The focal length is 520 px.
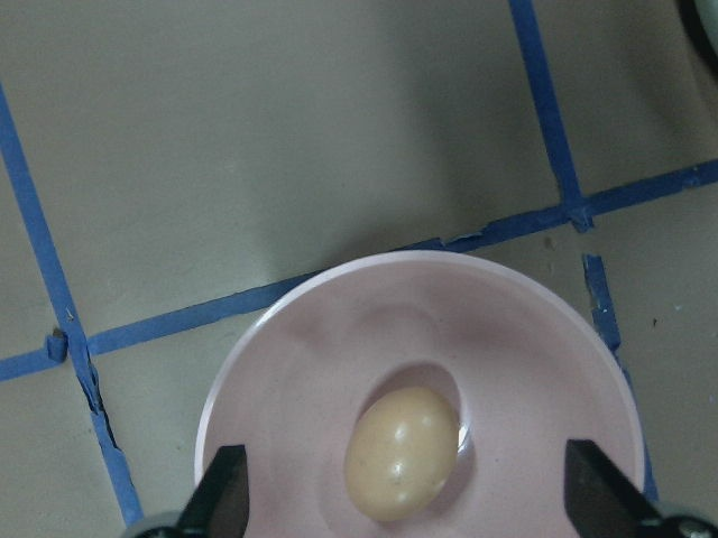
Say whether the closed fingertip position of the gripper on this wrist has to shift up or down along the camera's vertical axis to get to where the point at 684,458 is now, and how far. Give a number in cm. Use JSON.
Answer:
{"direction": "down", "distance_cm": 3.0}

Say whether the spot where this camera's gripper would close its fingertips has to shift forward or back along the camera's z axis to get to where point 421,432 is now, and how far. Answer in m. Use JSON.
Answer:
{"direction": "forward", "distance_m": 0.045}

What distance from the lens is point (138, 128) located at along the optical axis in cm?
23.1

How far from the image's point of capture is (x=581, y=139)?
0.229 meters

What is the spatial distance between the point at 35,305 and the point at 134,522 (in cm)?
11.2

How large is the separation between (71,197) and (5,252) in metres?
0.040

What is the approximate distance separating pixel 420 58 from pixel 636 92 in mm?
96

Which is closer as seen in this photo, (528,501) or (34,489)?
(528,501)

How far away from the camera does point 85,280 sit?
236 millimetres

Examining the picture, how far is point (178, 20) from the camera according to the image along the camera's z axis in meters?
0.227

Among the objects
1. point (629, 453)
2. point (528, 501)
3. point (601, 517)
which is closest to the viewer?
point (601, 517)

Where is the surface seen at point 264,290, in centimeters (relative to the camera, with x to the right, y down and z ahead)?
(-4.5, 1.0, 23.6)

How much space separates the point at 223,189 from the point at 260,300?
53 millimetres

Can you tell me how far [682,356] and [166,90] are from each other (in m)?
0.262

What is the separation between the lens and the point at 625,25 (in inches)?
8.87

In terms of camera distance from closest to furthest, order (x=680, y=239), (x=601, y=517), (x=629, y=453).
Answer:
1. (x=601, y=517)
2. (x=629, y=453)
3. (x=680, y=239)

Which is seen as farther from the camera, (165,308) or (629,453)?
(165,308)

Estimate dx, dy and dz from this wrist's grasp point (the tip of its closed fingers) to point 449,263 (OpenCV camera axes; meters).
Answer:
(0.017, -0.060, 0.014)

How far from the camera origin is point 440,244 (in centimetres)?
23.4

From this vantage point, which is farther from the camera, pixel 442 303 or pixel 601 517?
pixel 442 303

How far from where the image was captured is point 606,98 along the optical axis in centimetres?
22.8

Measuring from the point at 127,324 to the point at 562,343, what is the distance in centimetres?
18.7

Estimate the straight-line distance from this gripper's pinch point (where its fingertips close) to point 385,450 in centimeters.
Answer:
4.7

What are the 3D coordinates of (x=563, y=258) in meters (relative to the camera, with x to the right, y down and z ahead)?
(0.090, -0.004, 0.233)

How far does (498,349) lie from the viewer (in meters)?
0.217

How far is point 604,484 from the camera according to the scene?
0.122m

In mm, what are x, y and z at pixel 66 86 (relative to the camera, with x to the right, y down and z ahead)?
(-132, -81, 230)
